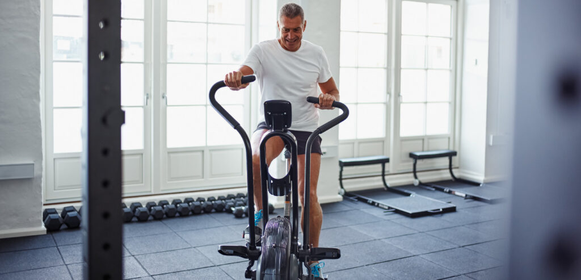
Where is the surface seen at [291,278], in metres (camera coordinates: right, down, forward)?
(0.01, 0.62, 2.34)

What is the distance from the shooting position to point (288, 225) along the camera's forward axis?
8.20 feet

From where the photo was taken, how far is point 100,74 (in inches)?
20.5

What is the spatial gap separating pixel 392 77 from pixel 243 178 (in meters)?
2.17

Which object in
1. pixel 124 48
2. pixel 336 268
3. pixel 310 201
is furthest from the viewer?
pixel 124 48

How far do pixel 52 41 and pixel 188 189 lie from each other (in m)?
1.82

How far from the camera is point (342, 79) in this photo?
577 centimetres

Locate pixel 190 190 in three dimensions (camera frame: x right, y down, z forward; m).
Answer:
(-0.99, 0.50, 5.13)

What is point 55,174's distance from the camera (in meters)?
4.53

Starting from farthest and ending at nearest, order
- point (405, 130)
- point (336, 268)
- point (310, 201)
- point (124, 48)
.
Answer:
1. point (405, 130)
2. point (124, 48)
3. point (336, 268)
4. point (310, 201)

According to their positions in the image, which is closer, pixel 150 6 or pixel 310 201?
pixel 310 201

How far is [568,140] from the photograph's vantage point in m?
0.25

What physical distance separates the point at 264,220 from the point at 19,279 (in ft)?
5.18

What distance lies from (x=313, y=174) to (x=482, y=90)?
4.04m

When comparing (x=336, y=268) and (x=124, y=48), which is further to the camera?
(x=124, y=48)

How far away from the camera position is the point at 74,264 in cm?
335

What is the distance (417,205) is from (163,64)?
2.83 meters

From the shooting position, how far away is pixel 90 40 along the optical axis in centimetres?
52

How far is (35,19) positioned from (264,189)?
239cm

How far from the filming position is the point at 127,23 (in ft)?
15.5

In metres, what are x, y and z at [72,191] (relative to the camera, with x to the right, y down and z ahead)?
(-1.93, 0.45, 4.60)

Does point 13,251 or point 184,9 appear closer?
point 13,251

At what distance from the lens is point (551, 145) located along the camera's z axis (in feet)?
0.83
